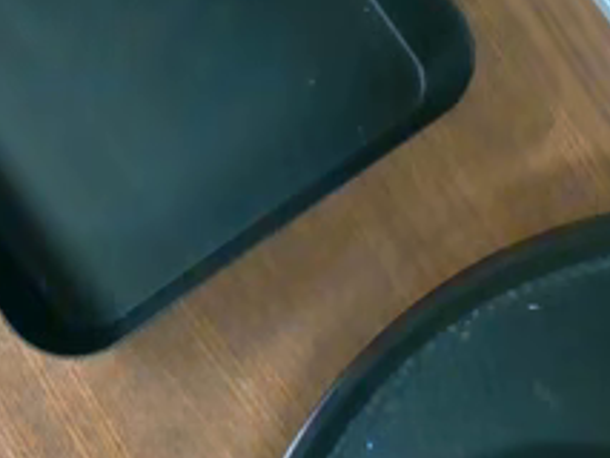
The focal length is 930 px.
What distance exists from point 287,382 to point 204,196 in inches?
3.06

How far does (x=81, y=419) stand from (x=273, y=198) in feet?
0.361

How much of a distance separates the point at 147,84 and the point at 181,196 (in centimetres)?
4.5

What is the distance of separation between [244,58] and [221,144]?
35 mm

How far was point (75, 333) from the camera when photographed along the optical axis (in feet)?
1.141

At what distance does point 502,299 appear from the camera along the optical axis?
35.8 cm

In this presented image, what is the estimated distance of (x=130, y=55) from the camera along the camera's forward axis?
36.0cm

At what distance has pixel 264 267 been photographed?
35.8 centimetres

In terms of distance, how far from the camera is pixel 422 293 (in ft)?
1.182

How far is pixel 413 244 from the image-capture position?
1.187 ft

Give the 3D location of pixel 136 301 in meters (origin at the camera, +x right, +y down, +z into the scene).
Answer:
(-0.063, 0.028, 0.351)

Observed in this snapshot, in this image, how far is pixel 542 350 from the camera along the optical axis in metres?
0.358

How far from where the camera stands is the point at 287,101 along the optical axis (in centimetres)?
36.1

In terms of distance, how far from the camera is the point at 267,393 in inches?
13.92

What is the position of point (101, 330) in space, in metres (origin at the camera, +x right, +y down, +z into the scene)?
(-0.076, 0.038, 0.350)

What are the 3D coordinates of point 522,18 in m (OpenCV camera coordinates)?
(0.087, -0.084, 0.372)
